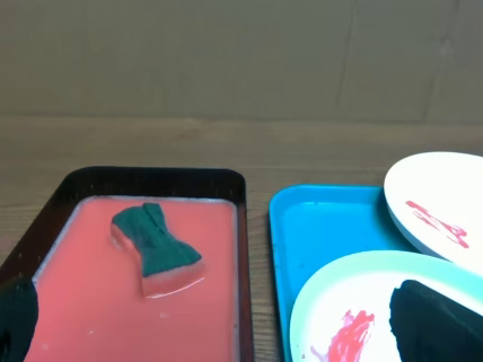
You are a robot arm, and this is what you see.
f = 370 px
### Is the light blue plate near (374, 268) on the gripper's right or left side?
right

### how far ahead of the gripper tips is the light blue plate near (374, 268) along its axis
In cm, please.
16.5 cm

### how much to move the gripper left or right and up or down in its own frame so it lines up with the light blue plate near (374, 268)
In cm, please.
13.2 cm right, then 13.8 cm down

